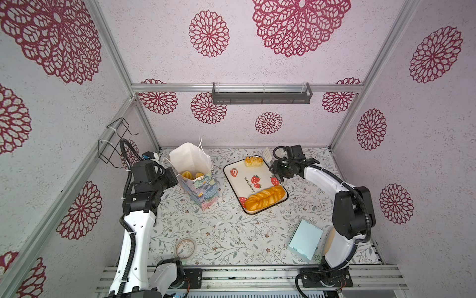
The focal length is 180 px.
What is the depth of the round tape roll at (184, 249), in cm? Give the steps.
Actual size ≈ 8.8 cm
Edges: (175, 249), (194, 249)
Size in the image = 194 - 175 = 19 px
Distance from the camera = focal length * actual size / size in the image = 180 * 8.8 / 19 = 83.4 cm
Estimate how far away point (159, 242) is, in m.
0.853
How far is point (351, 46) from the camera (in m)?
0.819
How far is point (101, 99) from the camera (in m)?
0.765
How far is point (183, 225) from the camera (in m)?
0.909
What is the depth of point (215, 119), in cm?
112.0
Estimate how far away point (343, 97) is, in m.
1.017
